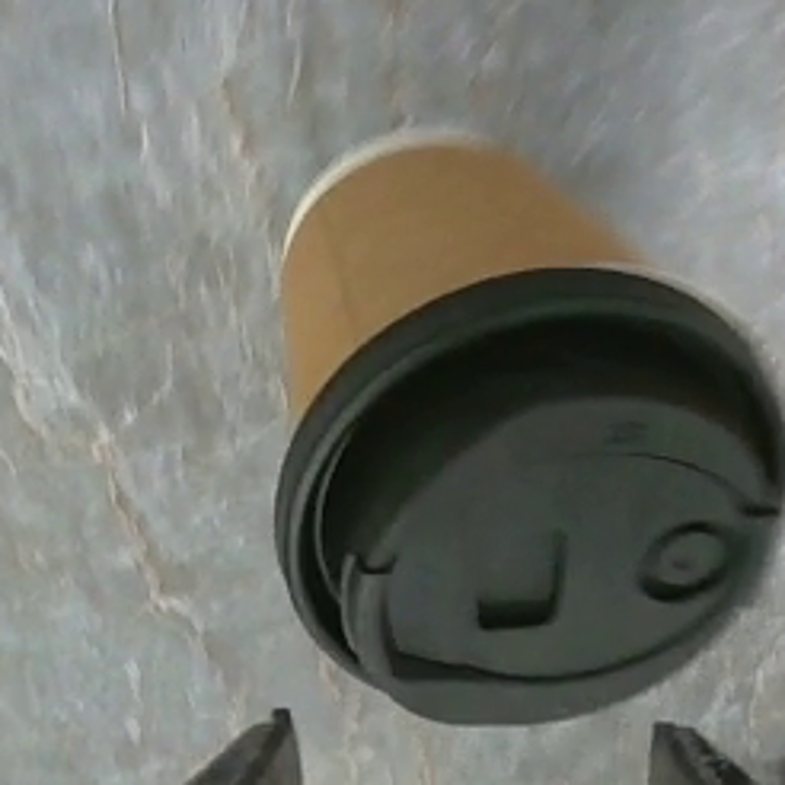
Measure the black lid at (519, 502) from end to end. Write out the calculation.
Physical span ~ 8.4 cm
Edge pixels: (290, 588), (777, 406)
Span in pixels = sqrt((777 - 290)**2 + (588 - 406)**2) = 520 px
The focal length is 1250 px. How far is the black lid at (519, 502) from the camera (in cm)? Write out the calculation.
Distance from the camera = focal length * physical span / span in pixels = 1250 * 8.4 / 520 = 20.2 cm
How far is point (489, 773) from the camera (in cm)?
40.8
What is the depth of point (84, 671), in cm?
33.1
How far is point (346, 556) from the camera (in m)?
0.190
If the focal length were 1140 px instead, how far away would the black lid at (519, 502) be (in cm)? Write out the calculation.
Distance from the camera = focal length * physical span / span in pixels = 1140 * 8.4 / 520 = 18.4 cm
